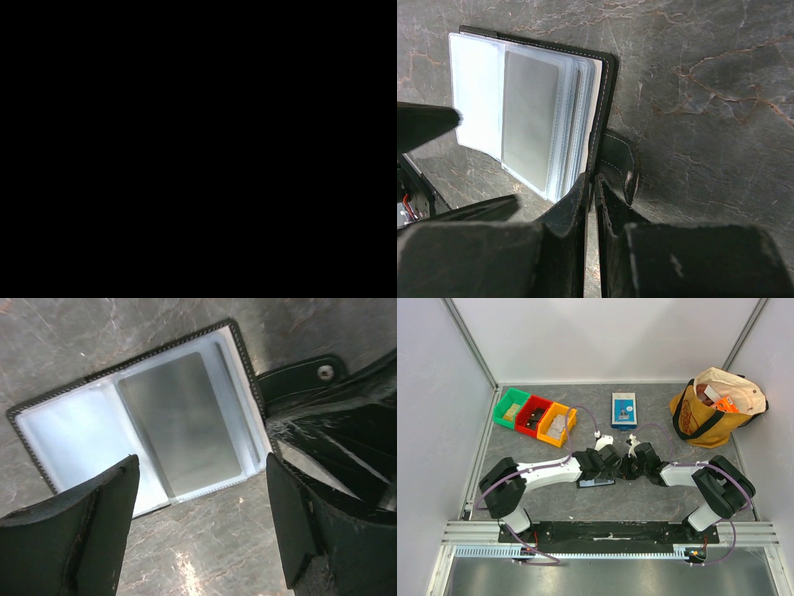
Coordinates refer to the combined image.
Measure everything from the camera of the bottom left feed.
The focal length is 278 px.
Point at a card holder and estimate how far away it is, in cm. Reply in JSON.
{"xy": [67, 433], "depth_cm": 18.6}
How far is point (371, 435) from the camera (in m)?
0.129
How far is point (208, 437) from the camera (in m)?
0.192
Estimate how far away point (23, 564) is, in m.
0.057
